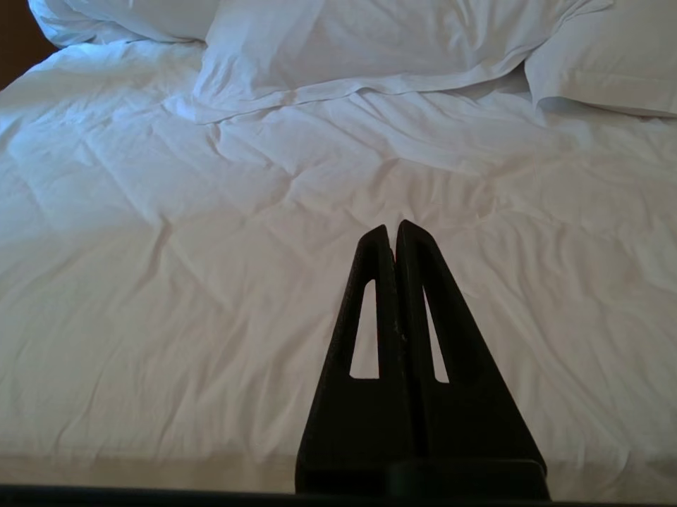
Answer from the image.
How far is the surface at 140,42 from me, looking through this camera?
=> 43.8 inches
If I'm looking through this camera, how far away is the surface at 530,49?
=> 32.5 inches
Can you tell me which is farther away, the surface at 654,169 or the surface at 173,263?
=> the surface at 654,169
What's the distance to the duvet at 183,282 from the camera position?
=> 21.2 inches
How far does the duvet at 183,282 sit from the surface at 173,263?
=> 1.4 inches
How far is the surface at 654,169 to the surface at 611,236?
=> 7.4 inches
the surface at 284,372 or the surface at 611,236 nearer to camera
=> the surface at 284,372
